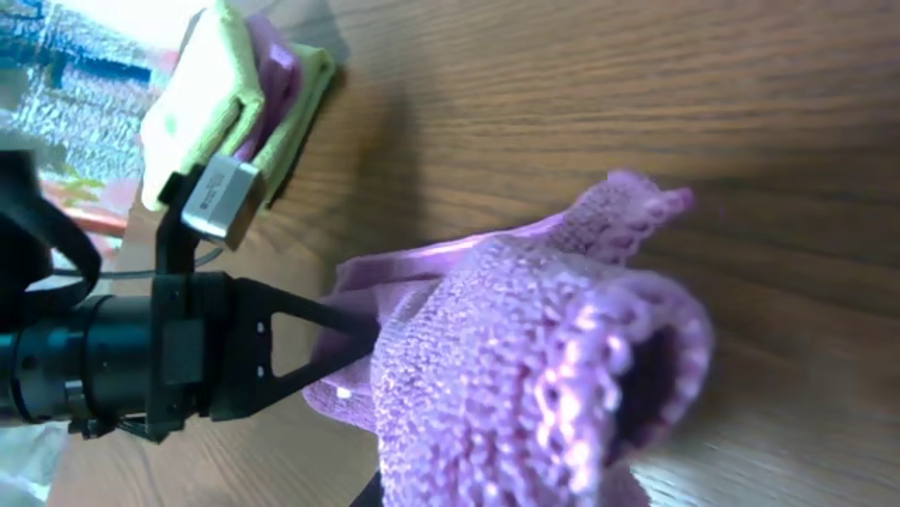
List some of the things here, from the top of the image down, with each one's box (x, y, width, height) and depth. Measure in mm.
- light green towel: [141, 0, 123, 210], 333 mm
- light green towel: [250, 44, 86, 160], 370 mm

